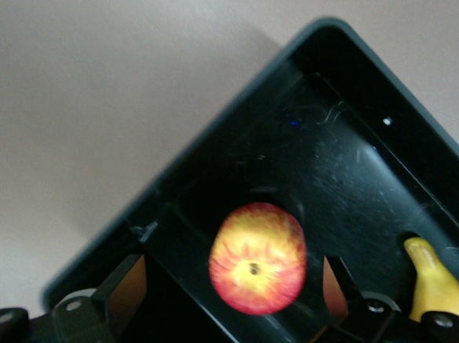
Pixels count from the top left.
In my own camera frame, to point at the banana @ (440, 292) I have to go down.
The gap between the jaw tips and the apple @ (259, 250) is about 3.2cm.
To center on the banana @ (440, 292), the arm must translate right.
